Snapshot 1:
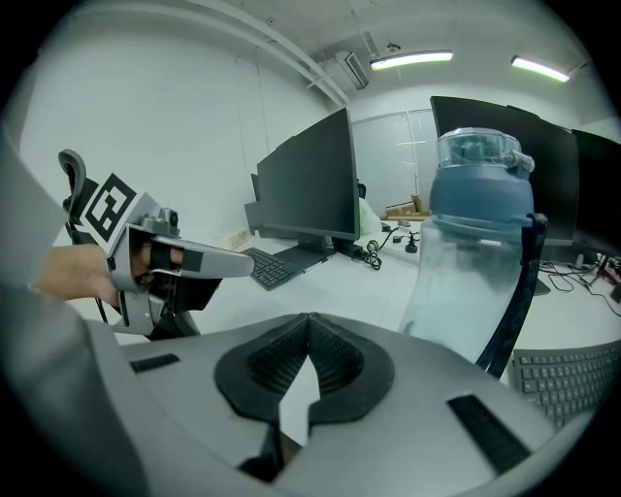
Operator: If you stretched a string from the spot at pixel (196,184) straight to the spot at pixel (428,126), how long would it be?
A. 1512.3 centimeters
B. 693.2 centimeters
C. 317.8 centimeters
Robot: C
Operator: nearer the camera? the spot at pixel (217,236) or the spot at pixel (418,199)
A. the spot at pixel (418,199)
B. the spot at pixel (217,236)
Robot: B
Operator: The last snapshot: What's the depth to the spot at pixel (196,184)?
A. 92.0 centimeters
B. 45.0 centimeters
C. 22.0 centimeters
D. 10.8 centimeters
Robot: A
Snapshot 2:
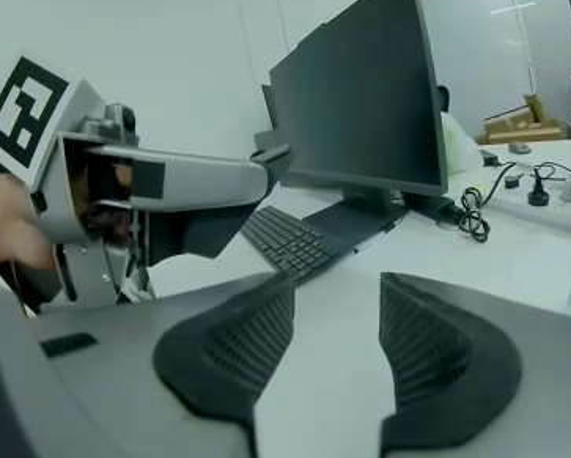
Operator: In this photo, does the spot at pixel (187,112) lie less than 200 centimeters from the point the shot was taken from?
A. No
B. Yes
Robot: B
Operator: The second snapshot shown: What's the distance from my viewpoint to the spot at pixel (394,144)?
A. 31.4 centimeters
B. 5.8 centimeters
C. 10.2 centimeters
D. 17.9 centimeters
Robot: A
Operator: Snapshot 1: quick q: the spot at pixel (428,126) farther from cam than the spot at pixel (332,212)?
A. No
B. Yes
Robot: B
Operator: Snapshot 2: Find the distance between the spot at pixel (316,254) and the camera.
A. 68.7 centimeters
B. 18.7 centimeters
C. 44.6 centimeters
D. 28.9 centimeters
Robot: C
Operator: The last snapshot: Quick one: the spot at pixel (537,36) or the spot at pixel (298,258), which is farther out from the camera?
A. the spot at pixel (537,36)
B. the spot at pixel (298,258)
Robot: A
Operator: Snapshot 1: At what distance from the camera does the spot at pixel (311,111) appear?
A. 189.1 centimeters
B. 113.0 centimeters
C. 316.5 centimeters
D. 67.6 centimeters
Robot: A
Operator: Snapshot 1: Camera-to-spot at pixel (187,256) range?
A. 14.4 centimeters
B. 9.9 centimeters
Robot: B
